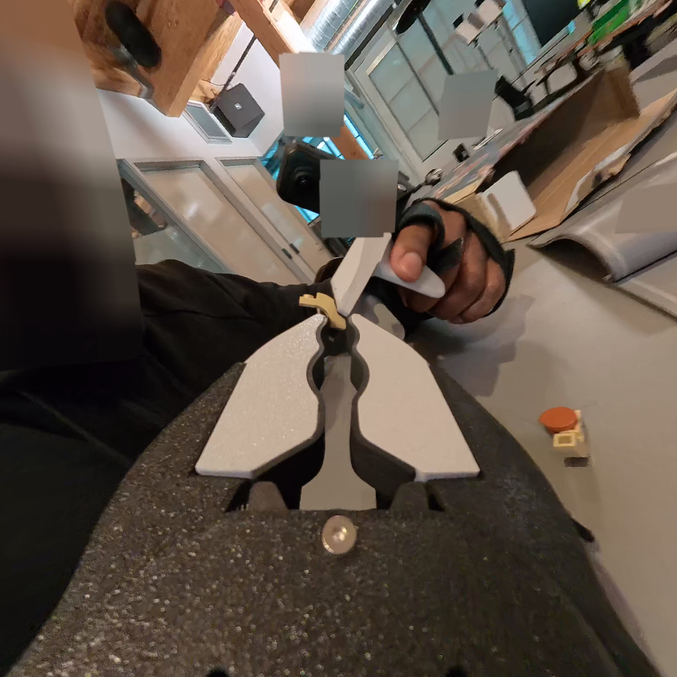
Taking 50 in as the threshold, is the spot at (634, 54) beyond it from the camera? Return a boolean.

true

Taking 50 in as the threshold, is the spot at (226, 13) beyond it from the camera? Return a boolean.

true

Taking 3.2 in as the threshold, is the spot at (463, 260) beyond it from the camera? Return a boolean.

true

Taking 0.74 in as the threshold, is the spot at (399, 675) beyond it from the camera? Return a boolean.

true

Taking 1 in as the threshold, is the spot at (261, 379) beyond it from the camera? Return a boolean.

true

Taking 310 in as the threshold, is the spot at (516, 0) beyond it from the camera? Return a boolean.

false

